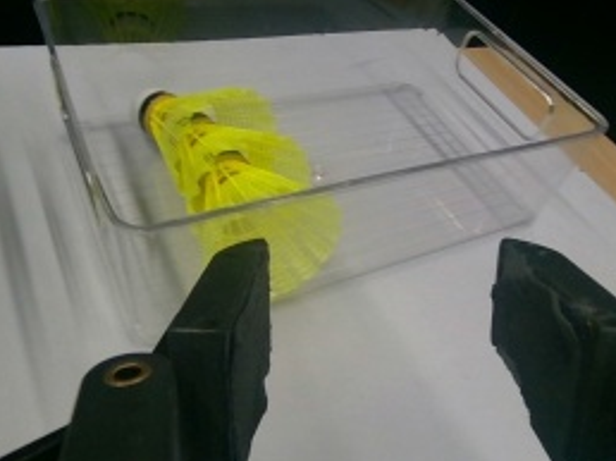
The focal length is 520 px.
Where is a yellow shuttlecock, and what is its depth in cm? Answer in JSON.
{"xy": [235, 163], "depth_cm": 22.8}
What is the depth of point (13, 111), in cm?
28.8
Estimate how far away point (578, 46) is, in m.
1.346
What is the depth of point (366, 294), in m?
0.263
